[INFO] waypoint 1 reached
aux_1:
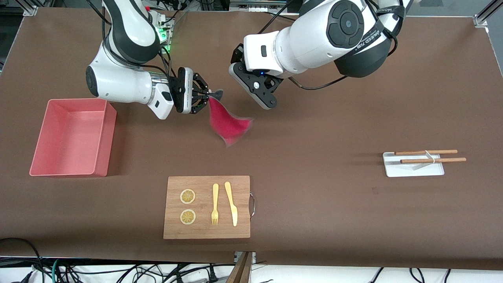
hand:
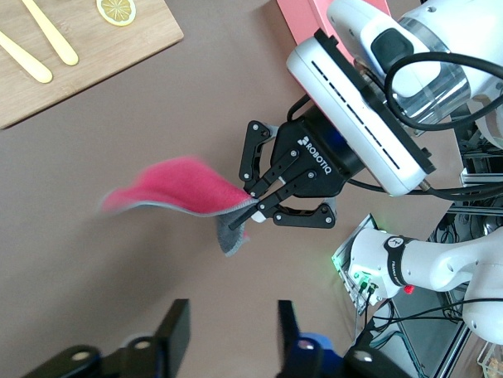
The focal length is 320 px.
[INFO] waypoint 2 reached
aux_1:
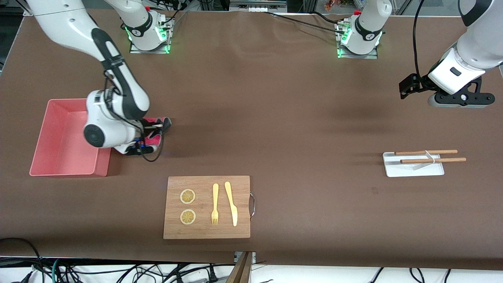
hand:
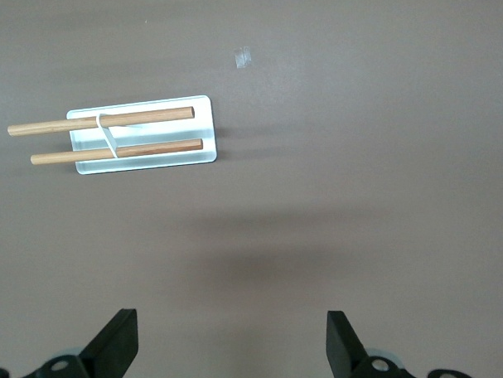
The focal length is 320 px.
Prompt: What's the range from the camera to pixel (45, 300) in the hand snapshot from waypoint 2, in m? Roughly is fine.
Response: around 0.59 metres

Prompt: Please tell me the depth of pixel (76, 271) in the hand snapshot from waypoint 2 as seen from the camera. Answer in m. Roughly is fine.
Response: around 0.58 metres

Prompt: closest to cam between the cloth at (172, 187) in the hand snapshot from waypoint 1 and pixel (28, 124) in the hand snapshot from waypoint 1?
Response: the cloth at (172, 187) in the hand snapshot from waypoint 1

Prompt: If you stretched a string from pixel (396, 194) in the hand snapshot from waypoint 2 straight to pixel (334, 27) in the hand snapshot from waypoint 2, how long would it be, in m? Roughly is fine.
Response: around 0.28 metres

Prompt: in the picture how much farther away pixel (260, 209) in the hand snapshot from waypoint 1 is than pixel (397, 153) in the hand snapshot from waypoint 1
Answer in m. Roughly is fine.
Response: around 0.08 metres

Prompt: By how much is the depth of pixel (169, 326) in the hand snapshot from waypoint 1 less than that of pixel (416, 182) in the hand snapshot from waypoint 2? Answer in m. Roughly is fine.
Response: 0.38 metres

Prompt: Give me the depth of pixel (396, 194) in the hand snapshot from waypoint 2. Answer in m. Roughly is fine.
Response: around 0.52 metres

